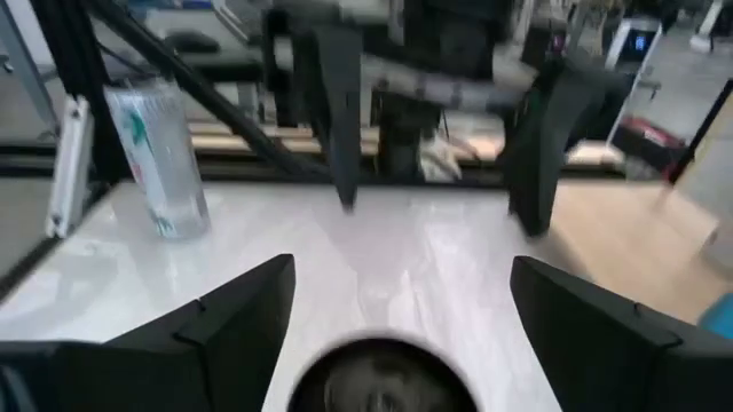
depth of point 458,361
29.6 centimetres
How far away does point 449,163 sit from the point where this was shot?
50.8 centimetres
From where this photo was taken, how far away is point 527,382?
28.4 centimetres
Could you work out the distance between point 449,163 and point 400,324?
26.2 centimetres
